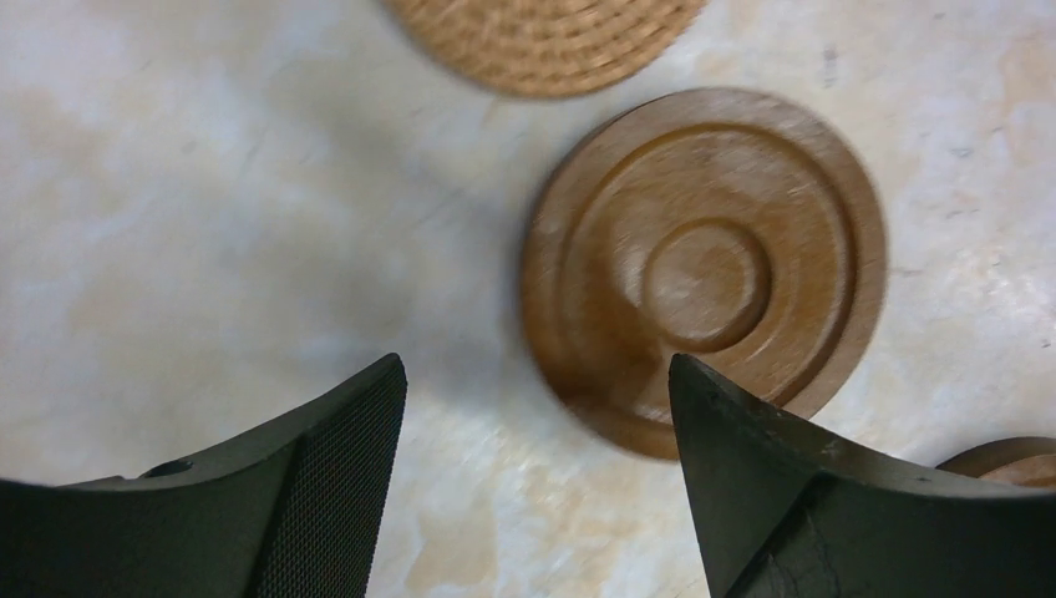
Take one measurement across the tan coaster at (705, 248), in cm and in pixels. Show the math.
Physical span ≈ 10.9 cm
Edges: (523, 322), (880, 212)
Span in the image = √((880 − 523)² + (322 − 212)²) = 374 px
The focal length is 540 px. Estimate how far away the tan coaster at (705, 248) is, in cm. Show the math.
Distance = focal length × physical span ÷ span in the image = 540 × 10.9 ÷ 374 = 15.7 cm
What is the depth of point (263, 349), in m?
0.157
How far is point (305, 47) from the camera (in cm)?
14.1
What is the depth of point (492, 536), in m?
0.178
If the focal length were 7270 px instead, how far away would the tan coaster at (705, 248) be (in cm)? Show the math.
Distance = focal length × physical span ÷ span in the image = 7270 × 10.9 ÷ 374 = 211.9 cm
